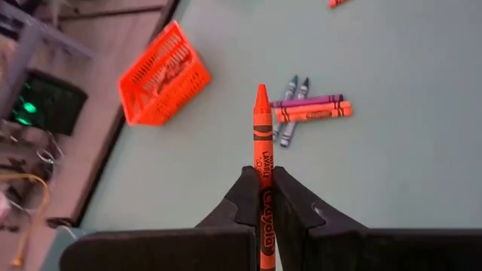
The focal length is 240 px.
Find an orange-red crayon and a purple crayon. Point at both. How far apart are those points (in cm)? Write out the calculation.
Orange-red crayon: at (342, 112), depth ≈ 27.0 cm
Purple crayon: at (318, 100), depth ≈ 28.2 cm
Gap in the image plane ≈ 2.7 cm
Depth gap = 28.2 - 27.0 = 1.2 cm
Total distance = sqrt(gap in the image plane^2 + depth gap^2) = sqrt(2.7^2 + 1.2^2) = 3.0 cm
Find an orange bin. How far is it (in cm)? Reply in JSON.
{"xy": [146, 89], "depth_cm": 45.3}
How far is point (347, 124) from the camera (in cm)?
26.9
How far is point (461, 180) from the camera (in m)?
0.209
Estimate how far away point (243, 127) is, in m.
0.339
